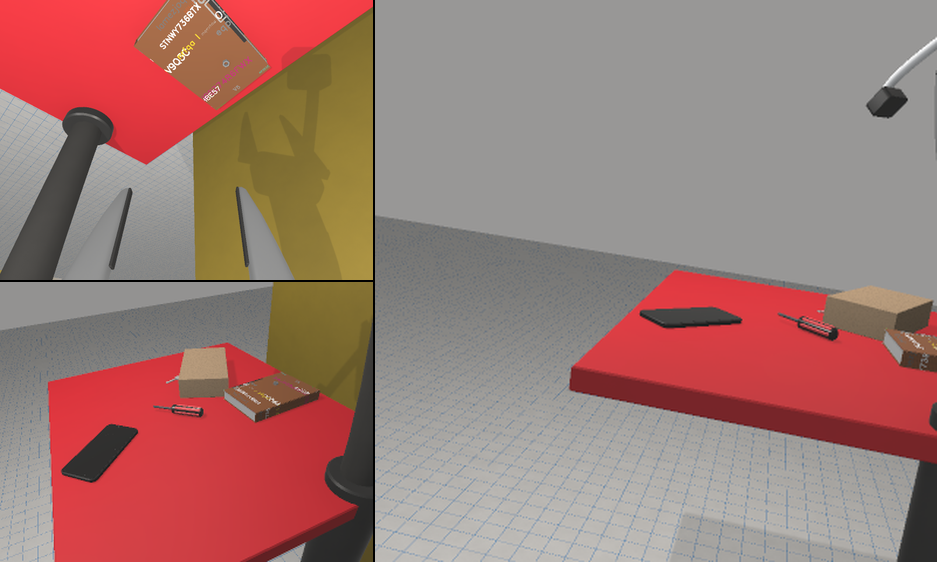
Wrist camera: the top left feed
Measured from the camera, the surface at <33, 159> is 168 centimetres away.
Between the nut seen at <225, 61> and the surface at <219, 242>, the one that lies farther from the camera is the surface at <219, 242>.
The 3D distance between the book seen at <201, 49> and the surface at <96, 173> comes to 166 centimetres.
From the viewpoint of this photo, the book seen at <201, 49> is 34 centimetres away.
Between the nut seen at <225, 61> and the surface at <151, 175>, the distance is 156 centimetres.
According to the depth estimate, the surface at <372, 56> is 47 centimetres from the camera.
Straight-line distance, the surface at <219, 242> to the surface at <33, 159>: 161 centimetres.
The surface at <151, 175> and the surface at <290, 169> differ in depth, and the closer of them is the surface at <290, 169>.
